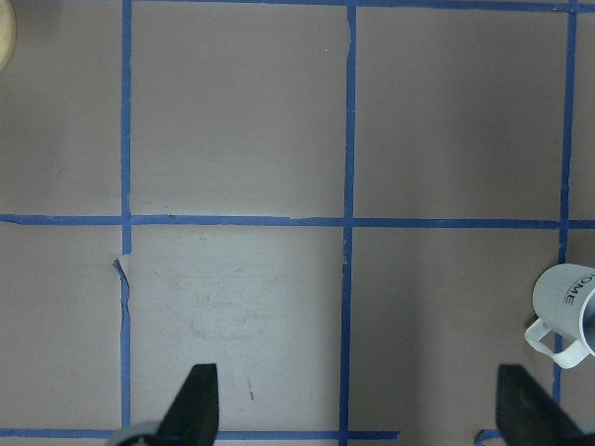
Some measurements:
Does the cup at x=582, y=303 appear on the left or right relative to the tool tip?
right
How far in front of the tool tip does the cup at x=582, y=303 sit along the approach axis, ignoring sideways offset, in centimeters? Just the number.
25.4
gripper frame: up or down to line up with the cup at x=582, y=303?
down
